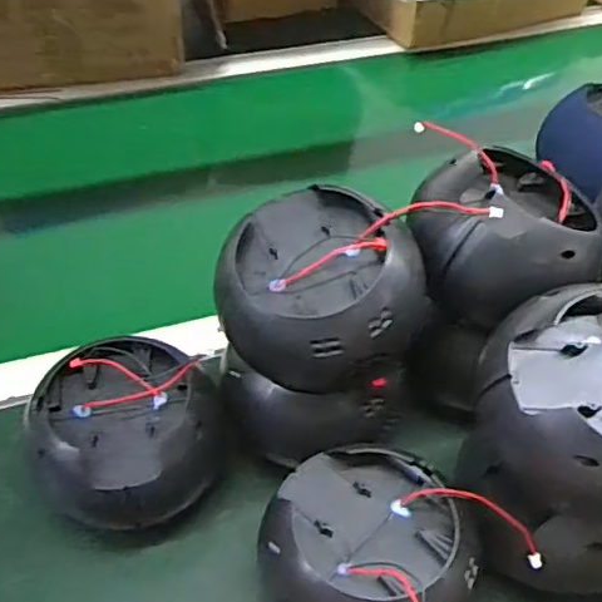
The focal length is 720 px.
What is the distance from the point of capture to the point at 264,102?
43.47 inches

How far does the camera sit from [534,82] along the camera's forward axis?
1.159m

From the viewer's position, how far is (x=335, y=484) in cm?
44.2

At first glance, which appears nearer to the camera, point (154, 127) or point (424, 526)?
point (424, 526)

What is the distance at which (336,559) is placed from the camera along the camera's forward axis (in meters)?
0.406

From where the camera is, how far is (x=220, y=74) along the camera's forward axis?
1031mm

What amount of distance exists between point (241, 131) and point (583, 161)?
50.6 cm

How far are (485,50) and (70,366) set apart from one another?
87.1 cm

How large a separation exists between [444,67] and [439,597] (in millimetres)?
904

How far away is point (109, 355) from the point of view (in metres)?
0.496

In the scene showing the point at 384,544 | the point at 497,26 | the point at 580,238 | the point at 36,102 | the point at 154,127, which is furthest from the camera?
the point at 497,26

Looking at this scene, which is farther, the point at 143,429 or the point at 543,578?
the point at 143,429

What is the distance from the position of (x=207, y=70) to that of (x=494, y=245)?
26.66 inches

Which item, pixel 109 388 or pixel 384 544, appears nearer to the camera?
pixel 384 544

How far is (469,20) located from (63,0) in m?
0.552

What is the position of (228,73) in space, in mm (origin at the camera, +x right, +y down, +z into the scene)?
(-101, -317, 1038)

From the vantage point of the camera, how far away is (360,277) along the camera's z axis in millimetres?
431

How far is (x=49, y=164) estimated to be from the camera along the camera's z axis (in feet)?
2.936

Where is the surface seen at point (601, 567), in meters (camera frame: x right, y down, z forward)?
(0.181, 0.161, 0.421)

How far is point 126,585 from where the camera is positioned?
48.2 centimetres

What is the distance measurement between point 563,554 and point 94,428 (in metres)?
0.302

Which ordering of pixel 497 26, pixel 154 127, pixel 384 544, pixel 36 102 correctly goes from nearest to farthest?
pixel 384 544 < pixel 36 102 < pixel 154 127 < pixel 497 26

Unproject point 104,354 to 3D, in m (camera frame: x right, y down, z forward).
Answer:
(-0.136, 0.037, 0.496)
